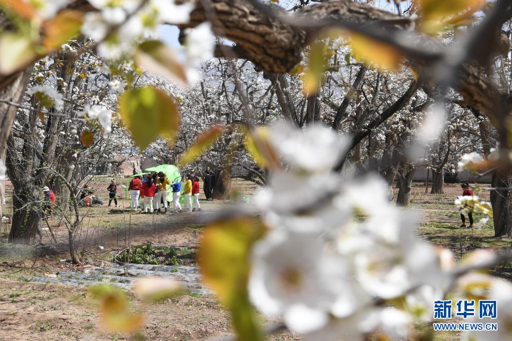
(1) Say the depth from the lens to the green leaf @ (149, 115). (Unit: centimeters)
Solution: roughly 35.4 centimeters
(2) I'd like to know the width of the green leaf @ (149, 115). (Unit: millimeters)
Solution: roughly 28 millimeters
